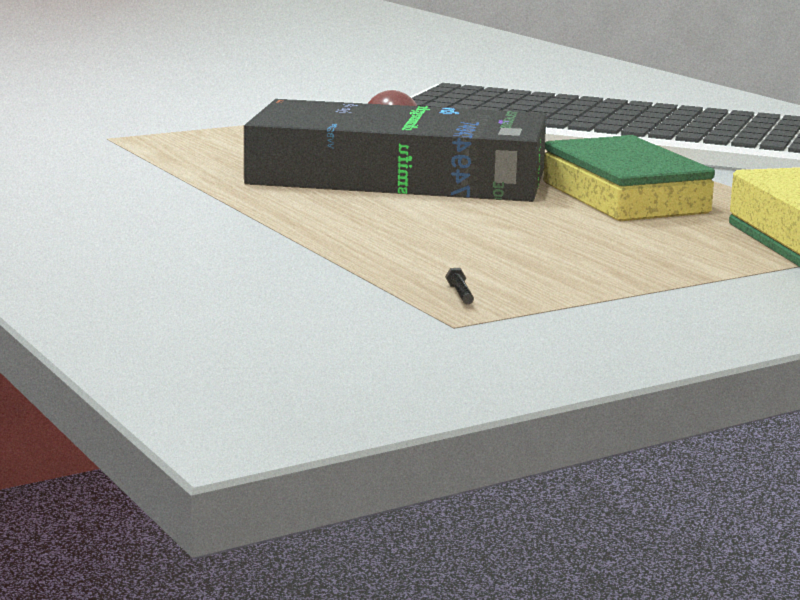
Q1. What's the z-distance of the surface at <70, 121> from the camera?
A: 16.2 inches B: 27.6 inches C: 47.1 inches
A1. C

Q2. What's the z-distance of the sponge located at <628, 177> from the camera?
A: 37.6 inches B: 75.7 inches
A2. A

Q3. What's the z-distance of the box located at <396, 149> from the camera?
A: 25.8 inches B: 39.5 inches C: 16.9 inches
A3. B

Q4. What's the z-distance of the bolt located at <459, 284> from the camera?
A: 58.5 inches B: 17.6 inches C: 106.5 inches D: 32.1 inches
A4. D

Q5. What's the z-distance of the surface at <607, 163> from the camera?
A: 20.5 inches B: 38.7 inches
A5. B

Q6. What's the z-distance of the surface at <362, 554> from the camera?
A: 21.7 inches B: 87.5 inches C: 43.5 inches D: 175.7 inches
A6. B

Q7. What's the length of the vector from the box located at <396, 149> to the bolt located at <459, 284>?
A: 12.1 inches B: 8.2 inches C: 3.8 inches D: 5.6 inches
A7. B

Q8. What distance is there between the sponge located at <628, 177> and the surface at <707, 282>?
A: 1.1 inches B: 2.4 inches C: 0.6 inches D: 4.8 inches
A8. D

